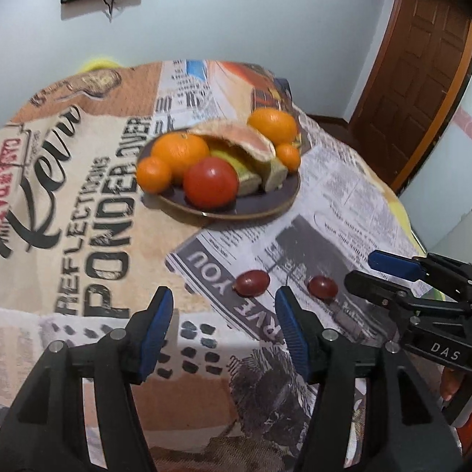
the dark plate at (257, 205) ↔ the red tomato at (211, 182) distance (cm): 6.4
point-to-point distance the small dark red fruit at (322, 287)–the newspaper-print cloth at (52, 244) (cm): 25.4
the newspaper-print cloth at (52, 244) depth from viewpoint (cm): 16.8
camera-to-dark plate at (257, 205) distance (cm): 22.5
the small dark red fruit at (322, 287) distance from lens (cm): 17.7
